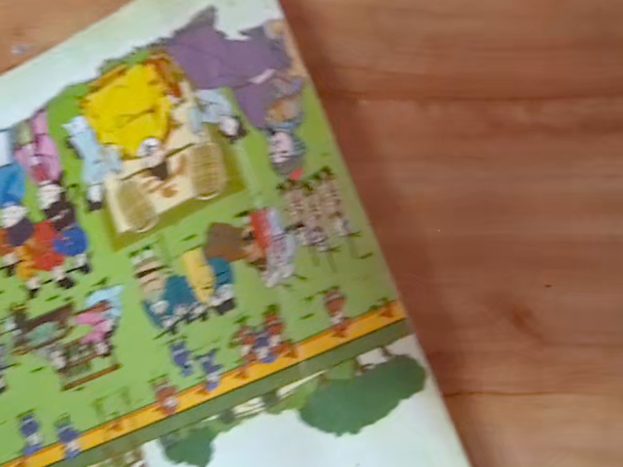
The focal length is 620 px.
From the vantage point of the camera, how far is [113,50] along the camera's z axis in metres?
0.21

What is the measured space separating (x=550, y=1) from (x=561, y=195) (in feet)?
0.19

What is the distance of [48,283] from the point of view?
0.20 meters

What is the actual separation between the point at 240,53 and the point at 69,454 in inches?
5.21

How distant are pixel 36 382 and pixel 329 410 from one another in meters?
0.09

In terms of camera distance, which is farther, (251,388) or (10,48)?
(10,48)

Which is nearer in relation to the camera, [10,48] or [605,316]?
[605,316]

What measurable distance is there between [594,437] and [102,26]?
19.4cm

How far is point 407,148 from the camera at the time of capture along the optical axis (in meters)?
0.20

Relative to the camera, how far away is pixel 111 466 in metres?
0.18

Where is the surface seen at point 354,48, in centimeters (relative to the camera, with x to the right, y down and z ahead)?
(1.3, -5.7, 21.1)

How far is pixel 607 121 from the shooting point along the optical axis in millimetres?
199

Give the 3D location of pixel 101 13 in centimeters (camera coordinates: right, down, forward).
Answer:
(-7.8, -7.6, 22.1)

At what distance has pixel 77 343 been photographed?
0.19 meters

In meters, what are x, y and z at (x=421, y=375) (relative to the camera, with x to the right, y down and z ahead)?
(0.029, 0.037, 0.179)

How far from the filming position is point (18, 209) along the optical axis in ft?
0.66

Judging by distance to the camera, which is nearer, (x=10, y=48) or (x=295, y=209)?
(x=295, y=209)

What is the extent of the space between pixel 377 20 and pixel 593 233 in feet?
0.30

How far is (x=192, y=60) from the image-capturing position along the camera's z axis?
0.675 feet

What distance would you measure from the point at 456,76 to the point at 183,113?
8.8cm

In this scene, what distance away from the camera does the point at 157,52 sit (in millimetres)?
207
